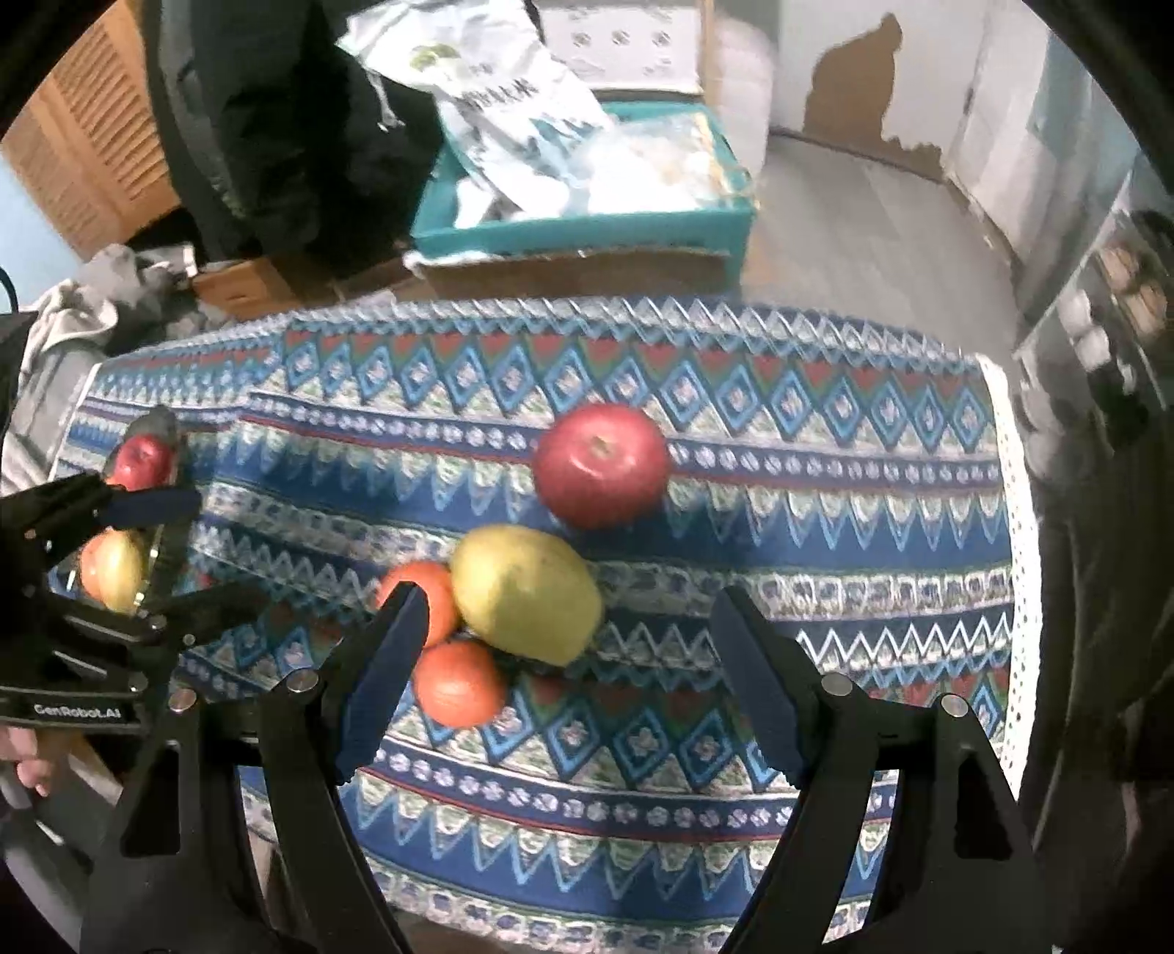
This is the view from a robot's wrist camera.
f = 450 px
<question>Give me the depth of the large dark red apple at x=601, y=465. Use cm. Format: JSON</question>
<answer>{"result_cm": 21.0}</answer>
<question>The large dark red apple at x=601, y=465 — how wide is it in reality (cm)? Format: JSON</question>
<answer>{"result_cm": 6.6}</answer>
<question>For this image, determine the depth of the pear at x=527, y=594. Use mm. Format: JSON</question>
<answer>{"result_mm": 190}</answer>
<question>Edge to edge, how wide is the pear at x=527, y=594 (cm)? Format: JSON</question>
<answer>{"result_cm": 7.5}</answer>
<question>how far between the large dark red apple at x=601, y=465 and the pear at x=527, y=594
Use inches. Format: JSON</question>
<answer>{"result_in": 2.7}</answer>
